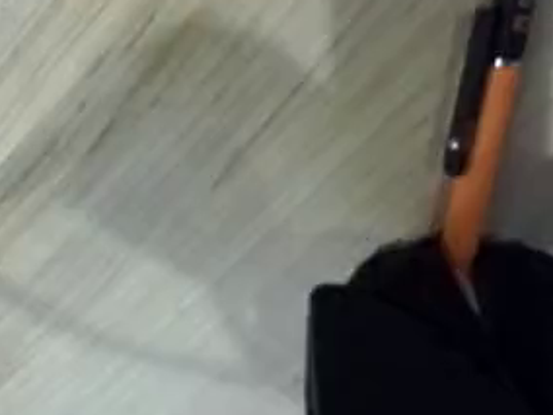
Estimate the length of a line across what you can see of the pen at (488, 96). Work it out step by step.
Actual size ≈ 1.3 cm
Edges: (461, 90), (512, 102)
Size in the image = sqrt((512 - 461)^2 + (102 - 90)^2) = 52 px
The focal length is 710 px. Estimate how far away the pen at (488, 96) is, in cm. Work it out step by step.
Depth = focal length * actual size / size in the image = 710 * 1.3 / 52 = 17.8 cm
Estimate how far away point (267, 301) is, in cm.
21.5
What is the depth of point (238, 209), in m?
0.20
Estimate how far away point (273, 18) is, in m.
0.18
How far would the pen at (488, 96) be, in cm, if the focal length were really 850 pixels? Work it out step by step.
Depth = focal length * actual size / size in the image = 850 * 1.3 / 52 = 21.2 cm
